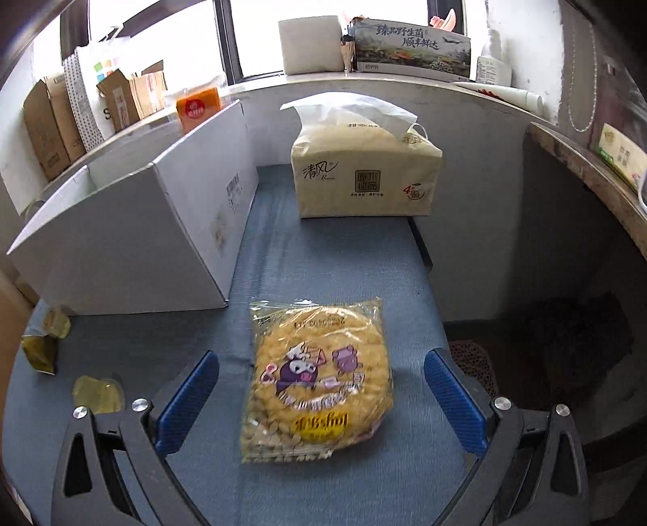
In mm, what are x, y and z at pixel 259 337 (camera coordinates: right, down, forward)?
(-36, 34, 145)

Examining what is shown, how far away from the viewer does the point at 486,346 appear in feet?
2.347

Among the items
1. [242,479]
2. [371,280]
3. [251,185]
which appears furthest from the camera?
[251,185]

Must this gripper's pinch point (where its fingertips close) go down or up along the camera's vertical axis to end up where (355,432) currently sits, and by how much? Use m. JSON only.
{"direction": "down", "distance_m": 0.039}

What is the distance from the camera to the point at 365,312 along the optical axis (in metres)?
0.146

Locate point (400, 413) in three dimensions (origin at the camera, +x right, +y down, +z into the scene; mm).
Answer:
(47, 77, 124)

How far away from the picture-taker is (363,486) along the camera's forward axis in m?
0.098

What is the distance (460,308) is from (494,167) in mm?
418

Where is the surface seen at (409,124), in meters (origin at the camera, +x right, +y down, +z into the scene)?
(0.075, -0.130, 0.169)

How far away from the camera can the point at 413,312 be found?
0.551 feet

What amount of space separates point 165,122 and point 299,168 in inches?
10.76

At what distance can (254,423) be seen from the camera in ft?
0.371

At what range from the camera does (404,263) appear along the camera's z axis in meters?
0.200

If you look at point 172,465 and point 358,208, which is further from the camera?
point 358,208

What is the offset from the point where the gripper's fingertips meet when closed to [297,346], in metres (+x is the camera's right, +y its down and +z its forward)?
(-0.013, 0.000, 0.005)

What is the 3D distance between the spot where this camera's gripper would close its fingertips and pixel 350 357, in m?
0.017

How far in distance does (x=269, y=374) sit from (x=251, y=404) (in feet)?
0.065

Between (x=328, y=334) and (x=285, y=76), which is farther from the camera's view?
(x=285, y=76)

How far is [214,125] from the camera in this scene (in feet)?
0.531

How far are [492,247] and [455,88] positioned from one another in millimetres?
331

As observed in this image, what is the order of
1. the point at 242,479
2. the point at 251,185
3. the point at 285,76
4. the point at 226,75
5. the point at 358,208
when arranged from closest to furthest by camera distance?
the point at 242,479 < the point at 358,208 < the point at 251,185 < the point at 285,76 < the point at 226,75

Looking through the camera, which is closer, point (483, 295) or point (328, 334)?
point (328, 334)

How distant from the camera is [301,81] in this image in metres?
0.249

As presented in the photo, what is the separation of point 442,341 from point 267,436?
125 mm

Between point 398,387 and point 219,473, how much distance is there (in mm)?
120

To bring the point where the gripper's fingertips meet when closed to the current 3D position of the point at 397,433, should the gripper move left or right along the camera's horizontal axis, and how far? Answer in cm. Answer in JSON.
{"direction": "right", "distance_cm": 4.3}

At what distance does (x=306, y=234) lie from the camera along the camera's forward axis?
9.14 inches
